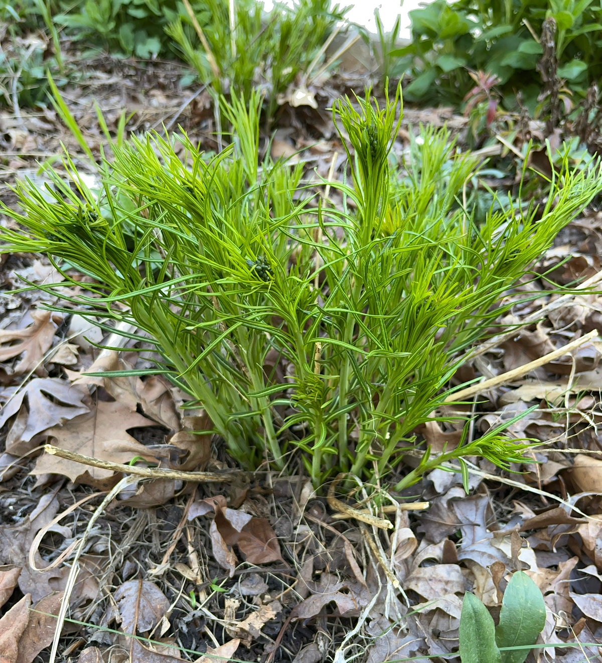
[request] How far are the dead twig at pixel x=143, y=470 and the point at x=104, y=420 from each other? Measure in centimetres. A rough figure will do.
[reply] The straight-line distance between the dead twig at pixel x=143, y=470 and the point at x=104, y=420 is 13 centimeters.
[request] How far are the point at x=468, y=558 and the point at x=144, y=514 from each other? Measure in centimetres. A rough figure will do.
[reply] The straight-line distance between the point at x=468, y=558 and the point at x=144, y=514 is 28 centimeters.
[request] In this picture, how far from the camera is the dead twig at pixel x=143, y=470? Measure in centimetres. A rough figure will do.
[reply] The range from the camera to the dead twig at pixel x=143, y=470 is 48 centimeters.
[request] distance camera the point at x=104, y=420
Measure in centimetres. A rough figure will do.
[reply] Measured from the camera, the point at x=104, y=420 is 59 centimeters away.
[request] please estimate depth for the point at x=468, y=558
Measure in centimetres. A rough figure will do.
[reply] The camera sees the point at x=468, y=558 at a depth of 52 centimeters.
